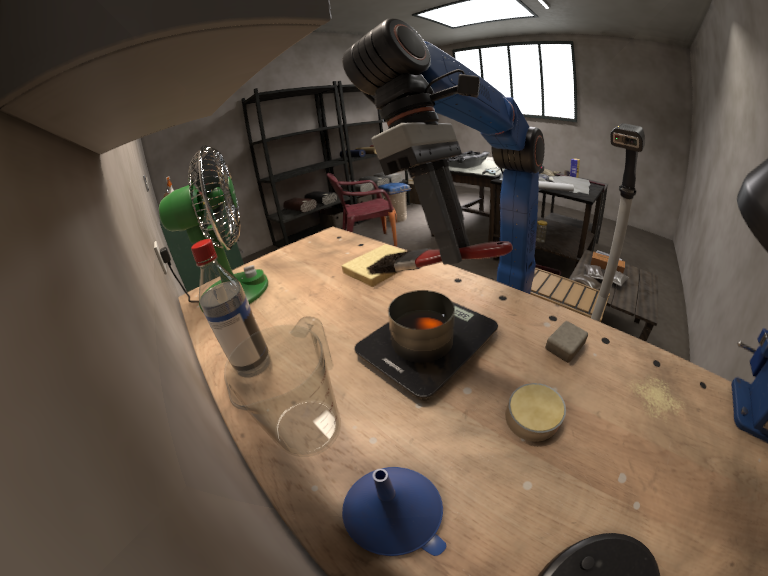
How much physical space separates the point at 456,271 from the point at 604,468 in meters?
0.546

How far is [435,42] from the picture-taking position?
3645 mm

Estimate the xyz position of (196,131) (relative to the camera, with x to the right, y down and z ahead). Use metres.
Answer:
(-1.983, -1.656, 2.346)

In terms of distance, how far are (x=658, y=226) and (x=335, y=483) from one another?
186.12 inches

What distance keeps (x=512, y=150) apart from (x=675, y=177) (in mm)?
4066

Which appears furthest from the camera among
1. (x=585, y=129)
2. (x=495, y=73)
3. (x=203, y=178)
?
(x=495, y=73)

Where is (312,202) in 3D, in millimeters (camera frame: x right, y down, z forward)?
(-817, -978, 3186)

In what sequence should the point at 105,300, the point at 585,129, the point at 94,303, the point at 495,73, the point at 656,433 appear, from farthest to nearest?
the point at 495,73, the point at 585,129, the point at 656,433, the point at 105,300, the point at 94,303

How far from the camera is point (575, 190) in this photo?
1.861m

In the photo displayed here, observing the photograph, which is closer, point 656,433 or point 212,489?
point 212,489

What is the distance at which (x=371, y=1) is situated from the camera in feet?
6.537

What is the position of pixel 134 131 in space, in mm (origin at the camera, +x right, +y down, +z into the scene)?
(-261, -164, 196)

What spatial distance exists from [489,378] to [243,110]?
3.474 meters

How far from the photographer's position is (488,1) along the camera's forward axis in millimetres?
1898

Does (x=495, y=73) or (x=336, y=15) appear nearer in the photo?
(x=336, y=15)

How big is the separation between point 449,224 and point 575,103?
14.439 feet

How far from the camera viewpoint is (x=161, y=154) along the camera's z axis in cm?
217.6

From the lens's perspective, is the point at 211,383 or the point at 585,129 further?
the point at 585,129

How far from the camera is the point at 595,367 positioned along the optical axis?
39.4 cm

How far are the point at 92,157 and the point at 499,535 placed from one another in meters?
0.598

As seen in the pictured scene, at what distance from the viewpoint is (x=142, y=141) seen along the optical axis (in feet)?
6.468

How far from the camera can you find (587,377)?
1.253 ft

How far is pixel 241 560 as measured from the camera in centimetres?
9.8
